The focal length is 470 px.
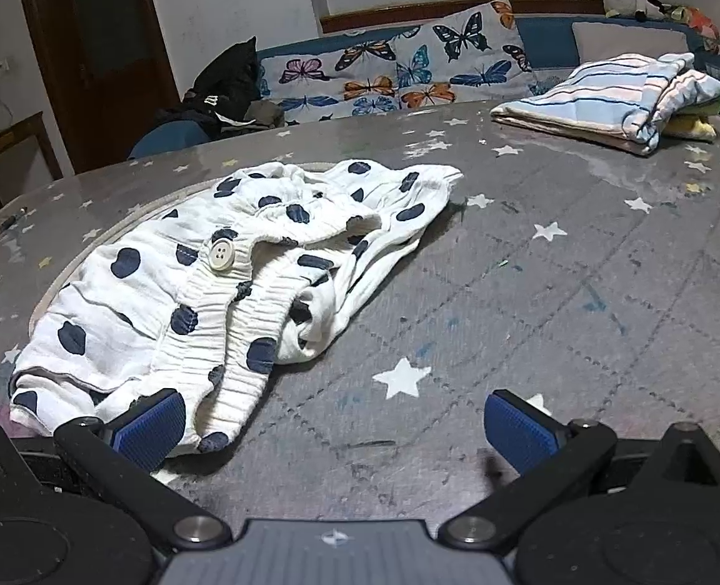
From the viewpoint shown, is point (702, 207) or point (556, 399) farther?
point (702, 207)

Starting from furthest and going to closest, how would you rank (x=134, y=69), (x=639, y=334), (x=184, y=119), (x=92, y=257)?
(x=134, y=69), (x=184, y=119), (x=92, y=257), (x=639, y=334)

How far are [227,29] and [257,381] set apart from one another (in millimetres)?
2259

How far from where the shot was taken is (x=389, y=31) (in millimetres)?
1766

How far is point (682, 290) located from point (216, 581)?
0.866 ft

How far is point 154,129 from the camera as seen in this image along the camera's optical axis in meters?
1.528

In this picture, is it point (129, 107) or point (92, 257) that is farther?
point (129, 107)

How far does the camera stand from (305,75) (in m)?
1.828

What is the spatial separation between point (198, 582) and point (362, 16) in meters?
2.477

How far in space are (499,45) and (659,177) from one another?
167.0 cm

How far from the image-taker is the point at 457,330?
22.8 centimetres

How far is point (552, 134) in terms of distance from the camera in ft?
1.472

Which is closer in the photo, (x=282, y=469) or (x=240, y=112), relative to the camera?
(x=282, y=469)

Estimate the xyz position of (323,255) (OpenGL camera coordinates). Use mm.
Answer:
(-21, 22, -271)

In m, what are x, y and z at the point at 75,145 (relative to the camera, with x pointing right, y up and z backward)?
(-1.711, 0.884, -2.335)

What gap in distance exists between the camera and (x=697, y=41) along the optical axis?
5.047 ft

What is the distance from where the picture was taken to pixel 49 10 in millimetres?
1888

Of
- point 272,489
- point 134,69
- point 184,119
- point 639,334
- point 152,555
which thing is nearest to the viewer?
point 152,555

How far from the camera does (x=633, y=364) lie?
0.606 feet

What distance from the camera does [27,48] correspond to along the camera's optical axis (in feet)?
6.362

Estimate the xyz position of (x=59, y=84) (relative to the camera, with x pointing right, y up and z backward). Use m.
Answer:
(-1.753, 1.221, -2.116)

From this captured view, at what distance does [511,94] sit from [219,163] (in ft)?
5.162

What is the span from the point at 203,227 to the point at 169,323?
0.219ft
